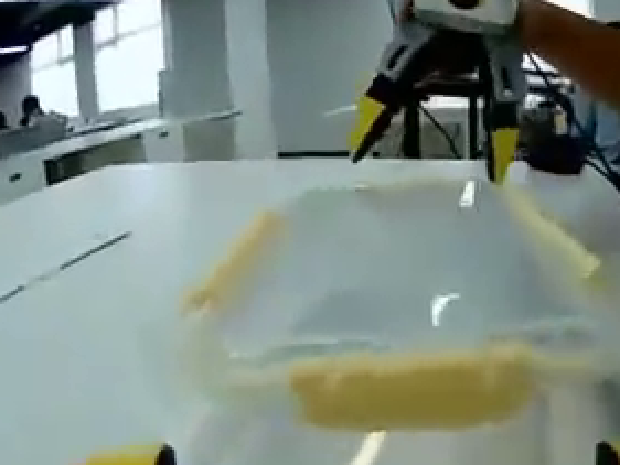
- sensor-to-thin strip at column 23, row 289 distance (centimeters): 41.6
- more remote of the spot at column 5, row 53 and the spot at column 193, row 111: spot at column 5, row 53
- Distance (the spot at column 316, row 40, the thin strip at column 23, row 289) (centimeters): 497.0
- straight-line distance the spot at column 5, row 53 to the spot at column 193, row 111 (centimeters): 455.2
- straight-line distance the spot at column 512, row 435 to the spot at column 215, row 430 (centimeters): 14.1
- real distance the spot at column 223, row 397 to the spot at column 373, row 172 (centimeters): 55.7
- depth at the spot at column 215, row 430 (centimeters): 21.3
